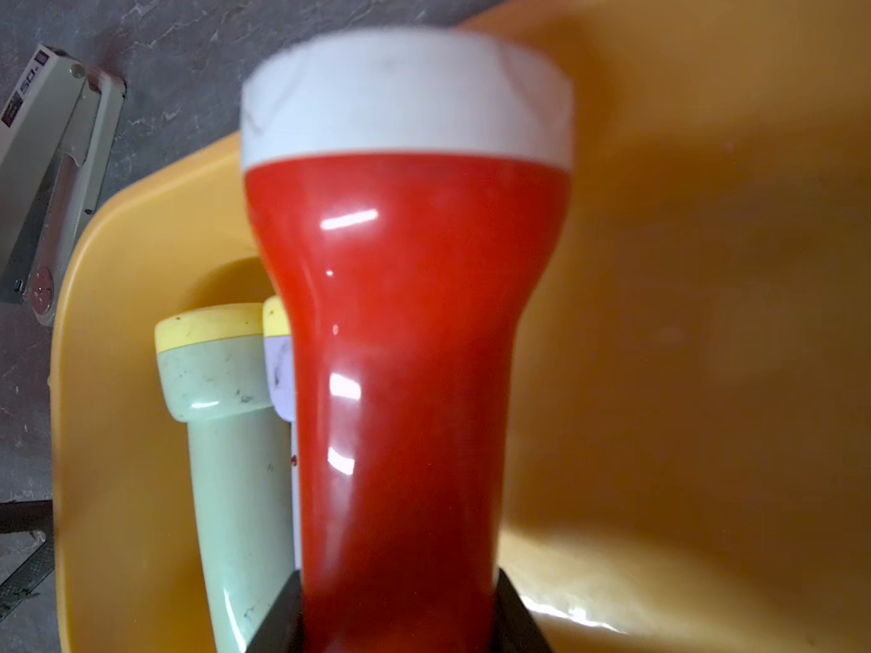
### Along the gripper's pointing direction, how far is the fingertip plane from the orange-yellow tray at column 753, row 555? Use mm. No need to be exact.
6 mm

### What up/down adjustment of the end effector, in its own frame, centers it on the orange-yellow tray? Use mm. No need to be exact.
up 6 mm

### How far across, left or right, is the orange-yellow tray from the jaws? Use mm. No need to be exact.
right 83 mm

